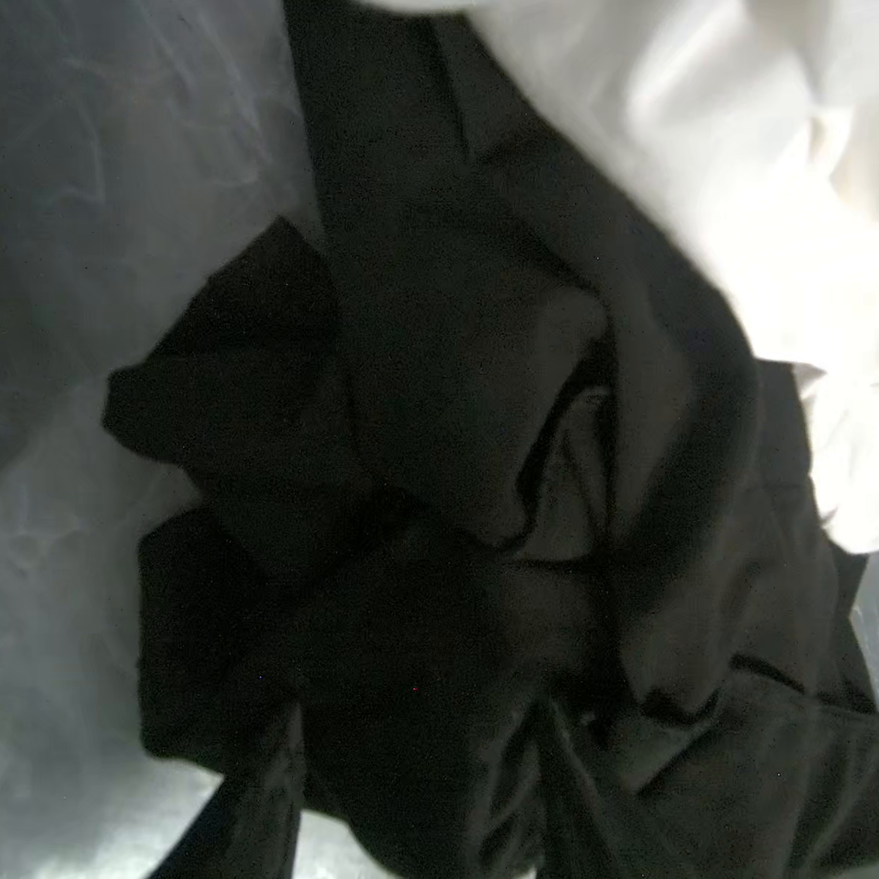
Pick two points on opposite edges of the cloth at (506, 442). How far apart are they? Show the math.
Actual size ≈ 13.6 cm
Opposite edges: (194, 480), (800, 408)
Apparent size = √((800 - 194)² + (480 - 408)²) = 610 px
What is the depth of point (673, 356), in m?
0.09
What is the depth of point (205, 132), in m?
0.10
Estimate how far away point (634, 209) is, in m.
0.08
